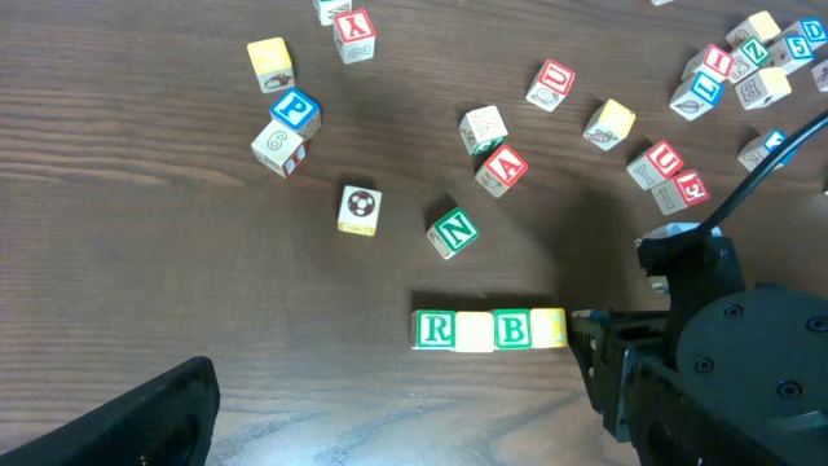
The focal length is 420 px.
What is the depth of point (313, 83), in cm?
38.2
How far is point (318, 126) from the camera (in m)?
0.365
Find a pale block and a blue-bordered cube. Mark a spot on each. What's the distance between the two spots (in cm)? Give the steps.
Pale block: at (355, 34), depth ≈ 36.6 cm
Blue-bordered cube: at (294, 110), depth ≈ 33.9 cm
Gap in the image plane ≈ 8.7 cm
Depth gap = 36.6 - 33.9 = 2.7 cm
Total distance = √(gap in the image plane² + depth gap²) = √(8.7² + 2.7²) = 9.1 cm
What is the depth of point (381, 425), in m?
0.322
